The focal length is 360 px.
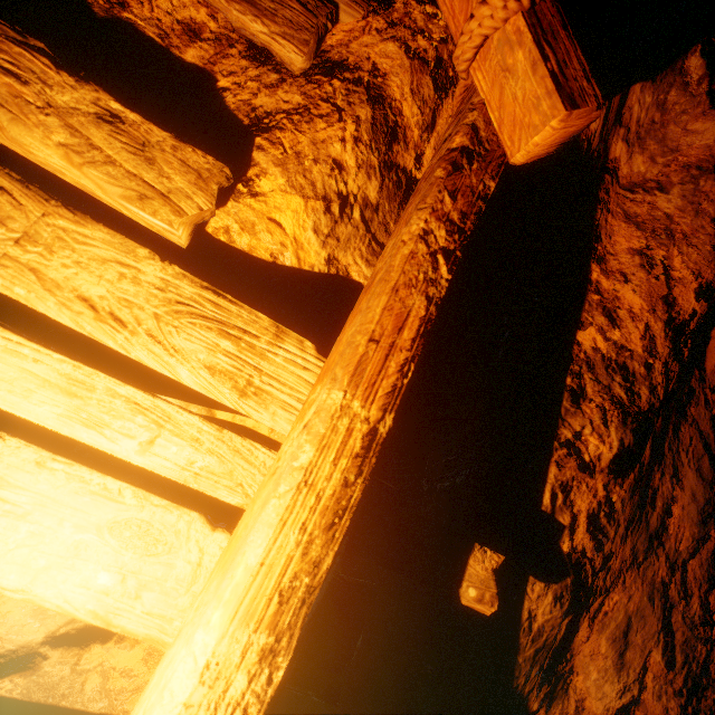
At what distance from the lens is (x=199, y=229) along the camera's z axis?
1.03 m

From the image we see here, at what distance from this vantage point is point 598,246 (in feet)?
5.29

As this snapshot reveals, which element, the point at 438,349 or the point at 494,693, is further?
the point at 494,693

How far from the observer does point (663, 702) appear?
1.69m

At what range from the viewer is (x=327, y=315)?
1.28 metres

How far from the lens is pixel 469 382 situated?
1239 mm

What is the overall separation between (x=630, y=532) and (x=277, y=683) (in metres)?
1.76

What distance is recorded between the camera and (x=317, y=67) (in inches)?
45.7

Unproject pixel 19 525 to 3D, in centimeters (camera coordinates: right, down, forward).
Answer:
(-65, 33, 69)

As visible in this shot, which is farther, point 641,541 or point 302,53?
point 641,541

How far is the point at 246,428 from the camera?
1.24 meters

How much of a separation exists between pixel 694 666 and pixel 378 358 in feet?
8.02

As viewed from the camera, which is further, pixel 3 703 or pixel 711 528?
pixel 711 528

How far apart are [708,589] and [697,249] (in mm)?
1696

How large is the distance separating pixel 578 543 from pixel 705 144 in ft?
6.01

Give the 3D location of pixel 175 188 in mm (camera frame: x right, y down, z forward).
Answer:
(-452, -421, 890)

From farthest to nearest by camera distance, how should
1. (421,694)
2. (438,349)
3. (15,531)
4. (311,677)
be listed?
(421,694) → (438,349) → (311,677) → (15,531)

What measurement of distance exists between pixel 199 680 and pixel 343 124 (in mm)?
1329

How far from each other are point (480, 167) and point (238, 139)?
0.73 meters

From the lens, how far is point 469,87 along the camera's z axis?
114cm

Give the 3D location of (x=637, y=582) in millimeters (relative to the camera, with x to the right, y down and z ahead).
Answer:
(1312, 1055, 1676)

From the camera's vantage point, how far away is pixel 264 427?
1249mm

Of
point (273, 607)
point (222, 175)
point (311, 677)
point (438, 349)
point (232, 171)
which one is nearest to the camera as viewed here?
point (273, 607)
